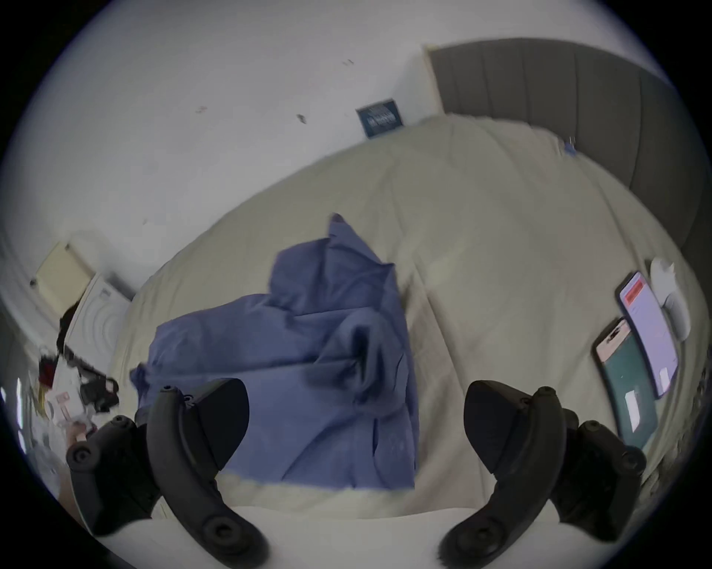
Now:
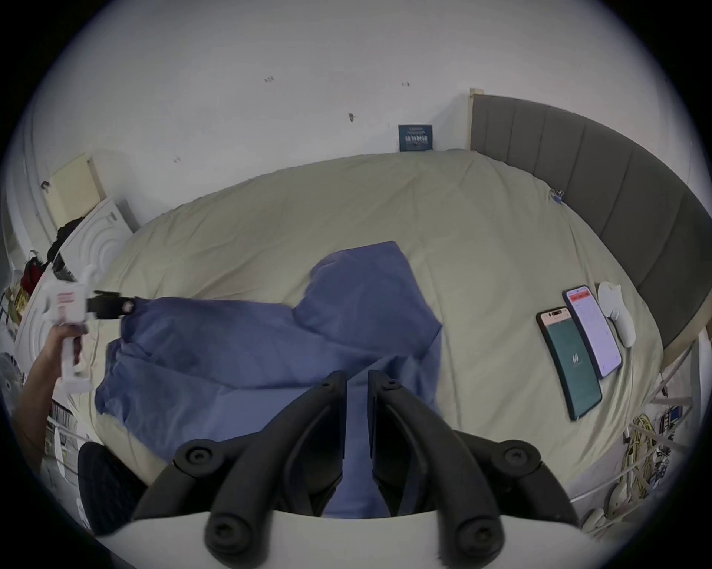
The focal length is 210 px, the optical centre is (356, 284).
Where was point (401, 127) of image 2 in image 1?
[360, 112]
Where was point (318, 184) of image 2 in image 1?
[282, 209]
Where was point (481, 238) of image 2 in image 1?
[500, 236]
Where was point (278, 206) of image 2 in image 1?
[243, 253]
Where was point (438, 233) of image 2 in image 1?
[439, 244]
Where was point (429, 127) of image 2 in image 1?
[392, 102]
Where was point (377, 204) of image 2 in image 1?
[350, 220]
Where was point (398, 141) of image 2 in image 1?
[361, 128]
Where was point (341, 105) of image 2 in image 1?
[286, 109]
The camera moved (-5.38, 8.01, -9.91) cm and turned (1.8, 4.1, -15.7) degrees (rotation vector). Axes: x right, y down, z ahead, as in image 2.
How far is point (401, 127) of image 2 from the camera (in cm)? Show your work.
Same point in image 1: (360, 112)
Lens distortion: too large to triangulate
Depth by eye ≈ 82.7 cm
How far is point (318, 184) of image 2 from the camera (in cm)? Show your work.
Same point in image 1: (282, 209)
Lens distortion: too large to triangulate
Depth by eye ≈ 60.6 cm
